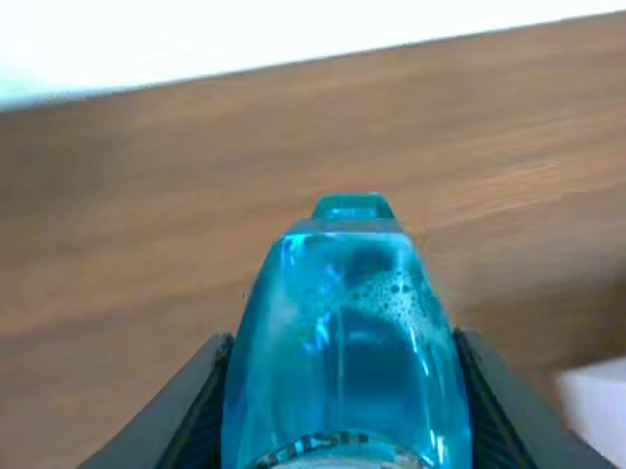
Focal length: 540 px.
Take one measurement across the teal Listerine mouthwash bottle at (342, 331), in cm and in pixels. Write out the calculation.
True size ≈ 3.2 cm
Edge pixels: (238, 331), (450, 331)
Size in the image = 450 - 238 = 212 px
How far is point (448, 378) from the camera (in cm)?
7.5
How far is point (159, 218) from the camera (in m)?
0.352
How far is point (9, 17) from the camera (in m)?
0.282
